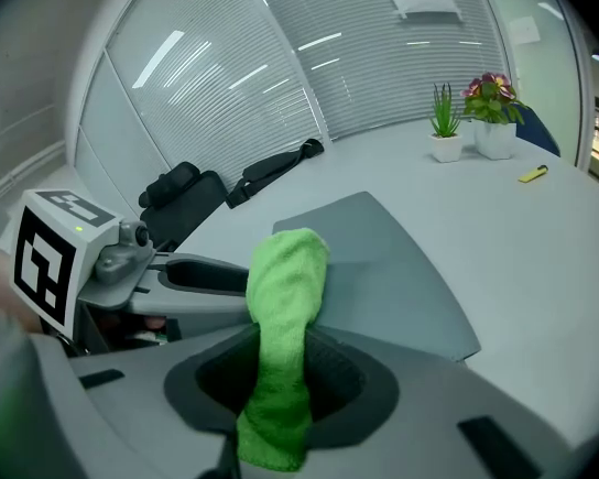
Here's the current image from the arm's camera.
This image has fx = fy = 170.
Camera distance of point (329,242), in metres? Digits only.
0.172
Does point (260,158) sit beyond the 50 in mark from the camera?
No
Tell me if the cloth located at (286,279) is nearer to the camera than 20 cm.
Yes
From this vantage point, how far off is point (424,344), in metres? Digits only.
0.072
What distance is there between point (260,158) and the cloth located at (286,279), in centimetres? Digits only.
92.6
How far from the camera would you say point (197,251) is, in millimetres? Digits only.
334
